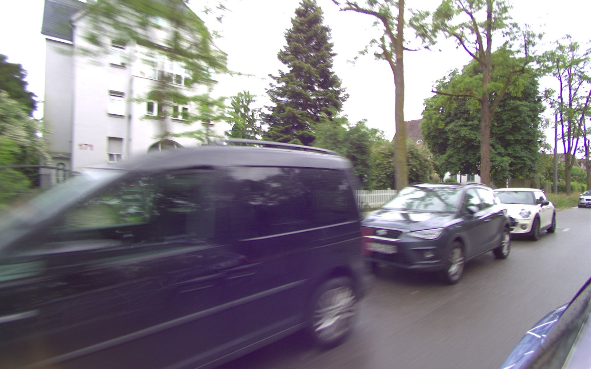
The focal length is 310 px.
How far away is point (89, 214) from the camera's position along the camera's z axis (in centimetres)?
179

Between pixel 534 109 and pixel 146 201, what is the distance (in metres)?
35.3

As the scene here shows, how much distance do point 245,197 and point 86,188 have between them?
1027 mm

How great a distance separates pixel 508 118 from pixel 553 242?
24.7 m

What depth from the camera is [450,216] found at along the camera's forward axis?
15.8ft

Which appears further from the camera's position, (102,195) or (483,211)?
(483,211)

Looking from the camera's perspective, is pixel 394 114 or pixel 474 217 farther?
pixel 394 114

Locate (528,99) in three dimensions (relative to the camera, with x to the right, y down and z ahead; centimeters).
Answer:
(2195, -729, 2830)

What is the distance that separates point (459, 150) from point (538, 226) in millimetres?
23945

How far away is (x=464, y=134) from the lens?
94.7 ft

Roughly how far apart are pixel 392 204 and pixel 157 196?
5.11 meters

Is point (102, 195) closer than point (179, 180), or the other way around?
point (102, 195)

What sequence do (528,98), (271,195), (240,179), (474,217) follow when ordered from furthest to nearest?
(528,98)
(474,217)
(271,195)
(240,179)

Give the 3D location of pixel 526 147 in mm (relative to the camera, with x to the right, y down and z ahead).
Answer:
(21119, -2917, 27481)

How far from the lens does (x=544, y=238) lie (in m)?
8.72

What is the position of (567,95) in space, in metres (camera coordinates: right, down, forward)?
(27.01, -8.05, 29.89)

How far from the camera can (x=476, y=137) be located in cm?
2919

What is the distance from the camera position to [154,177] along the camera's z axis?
1.91m

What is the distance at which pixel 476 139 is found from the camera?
28.2 meters

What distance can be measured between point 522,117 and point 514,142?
2.34 metres

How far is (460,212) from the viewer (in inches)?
199

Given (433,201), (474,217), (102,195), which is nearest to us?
(102,195)

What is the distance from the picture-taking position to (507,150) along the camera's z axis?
2788 cm
